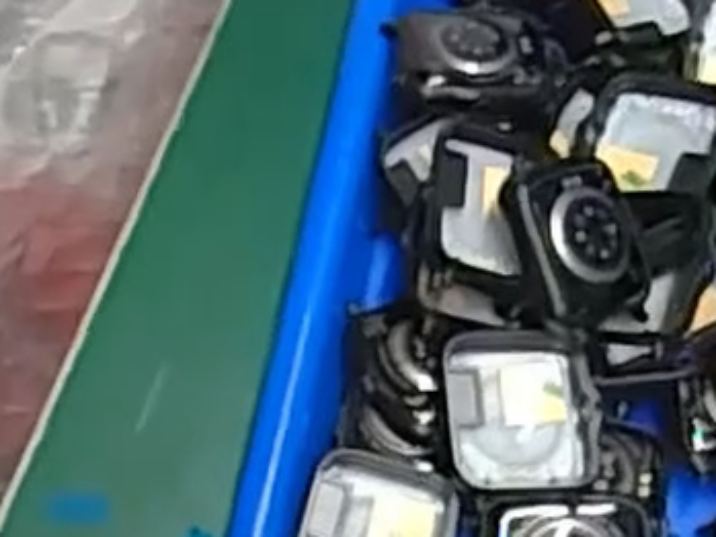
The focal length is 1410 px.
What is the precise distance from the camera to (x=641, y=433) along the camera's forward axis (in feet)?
1.233

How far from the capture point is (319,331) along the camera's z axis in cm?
36.9

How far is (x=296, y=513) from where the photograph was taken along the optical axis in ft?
1.143

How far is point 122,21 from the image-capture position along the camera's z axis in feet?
2.456

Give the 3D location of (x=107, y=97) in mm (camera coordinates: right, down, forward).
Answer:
(-134, -91, 748)

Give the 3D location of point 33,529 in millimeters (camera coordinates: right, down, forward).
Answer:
(-85, 69, 365)

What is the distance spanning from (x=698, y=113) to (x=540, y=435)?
0.106 metres

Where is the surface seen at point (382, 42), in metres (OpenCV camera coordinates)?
(0.006, -0.064, 0.402)

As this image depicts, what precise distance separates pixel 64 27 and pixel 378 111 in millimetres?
406

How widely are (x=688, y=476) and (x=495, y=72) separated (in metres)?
0.120

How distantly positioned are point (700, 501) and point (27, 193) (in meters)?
0.458

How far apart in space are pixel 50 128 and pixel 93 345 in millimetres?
366

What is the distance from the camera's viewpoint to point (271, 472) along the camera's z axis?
0.347 m

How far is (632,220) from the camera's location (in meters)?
0.378

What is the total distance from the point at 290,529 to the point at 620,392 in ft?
0.316

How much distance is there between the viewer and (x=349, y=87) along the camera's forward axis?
1.300ft

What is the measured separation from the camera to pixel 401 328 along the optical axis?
37.2 cm

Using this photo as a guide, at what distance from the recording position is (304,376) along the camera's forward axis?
0.363 metres
